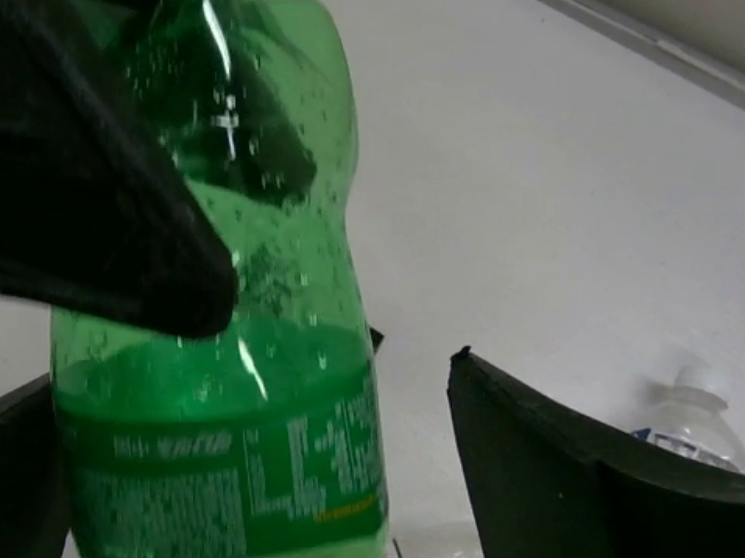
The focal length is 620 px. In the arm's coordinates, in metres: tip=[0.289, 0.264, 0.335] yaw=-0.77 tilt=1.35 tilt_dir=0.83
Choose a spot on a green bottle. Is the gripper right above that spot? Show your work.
Green bottle: pixel (223, 455)
Where the gripper would land: (273, 369)
Gap right in the picture ≈ 0.000 m
Gap up in the picture ≈ -0.030 m
Picture right, in the arm's axes = (cos(yaw), sin(yaw)) = (cos(-0.77), sin(-0.77)) = (0.718, -0.696)
Picture up, in the arm's axes = (-sin(yaw), cos(yaw)) = (0.696, 0.718)
Move = gap right × picture right + gap up × picture up = 0.000 × (0.718, -0.696) + (-0.030) × (0.696, 0.718) = (-0.021, -0.022) m
Goal = tip + move = (0.289, 0.264) + (-0.021, -0.022) = (0.268, 0.242) m
Length of the move = √((-0.021)² + (-0.022)²) = 0.030 m
Lined up (within 0.02 m)? 0.030 ≥ 0.02, so no
